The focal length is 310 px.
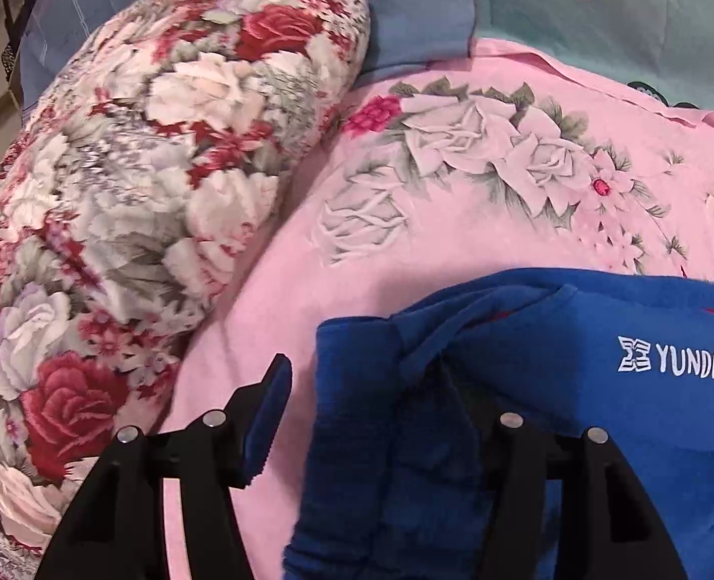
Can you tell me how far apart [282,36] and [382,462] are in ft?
0.872

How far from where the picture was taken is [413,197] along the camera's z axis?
0.190m

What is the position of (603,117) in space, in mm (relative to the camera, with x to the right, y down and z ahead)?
(219, -152, 177)

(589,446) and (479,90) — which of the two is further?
(479,90)

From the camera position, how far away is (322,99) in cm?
20.8

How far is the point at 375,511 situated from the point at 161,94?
0.803 ft

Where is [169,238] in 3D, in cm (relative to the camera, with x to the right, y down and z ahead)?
(-9.5, -2.6, 13.6)

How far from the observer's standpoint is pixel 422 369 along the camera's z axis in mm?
125

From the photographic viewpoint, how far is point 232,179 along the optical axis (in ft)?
0.522

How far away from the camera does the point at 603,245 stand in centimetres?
14.4

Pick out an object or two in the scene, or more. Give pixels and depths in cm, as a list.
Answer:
- waist (347, 439): 11.4 cm
- pink floral bedsheet (461, 212): 17.9 cm
- large floral pillow (133, 187): 12.3 cm

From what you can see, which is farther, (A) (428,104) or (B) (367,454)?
(A) (428,104)

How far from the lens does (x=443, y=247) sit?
171 mm

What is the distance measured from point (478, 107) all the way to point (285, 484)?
0.965 feet

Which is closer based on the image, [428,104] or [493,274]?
[493,274]

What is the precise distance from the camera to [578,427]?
0.099 metres

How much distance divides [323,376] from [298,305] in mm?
56

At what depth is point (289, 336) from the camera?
6.41 inches
